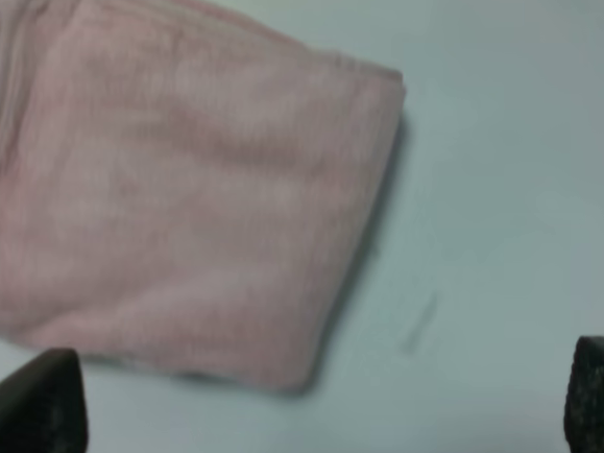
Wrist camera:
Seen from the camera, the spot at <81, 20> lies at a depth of 29 cm.
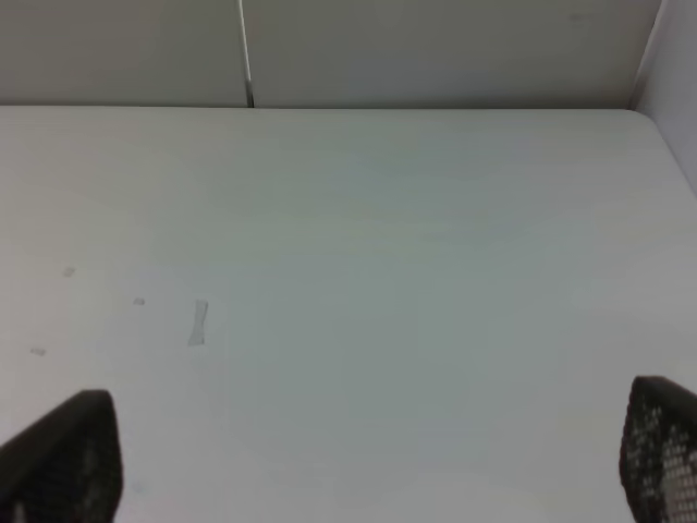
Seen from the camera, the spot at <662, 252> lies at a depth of 54 cm.
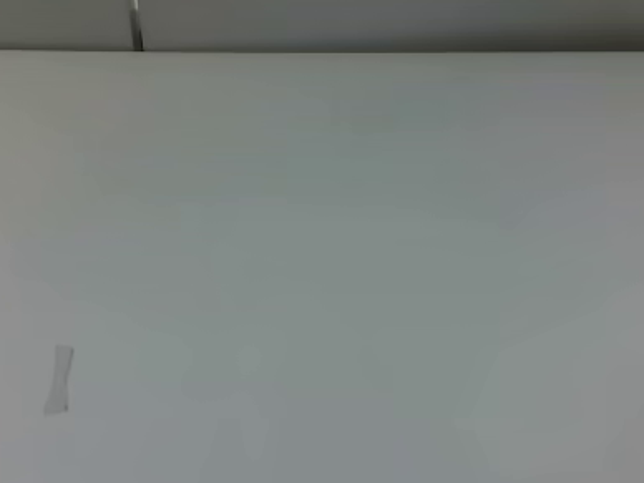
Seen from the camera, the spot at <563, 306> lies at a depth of 52 cm.
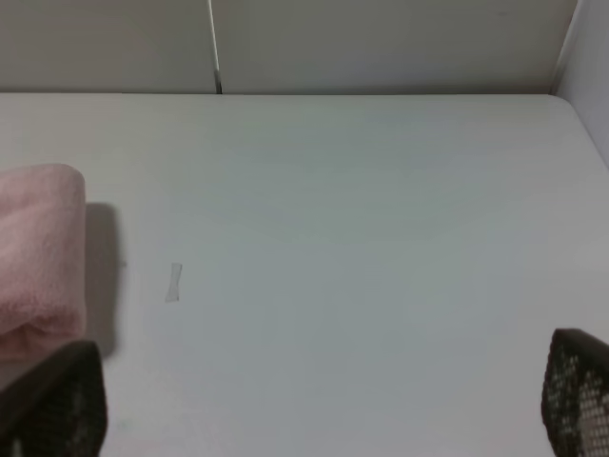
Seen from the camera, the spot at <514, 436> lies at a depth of 40 cm.
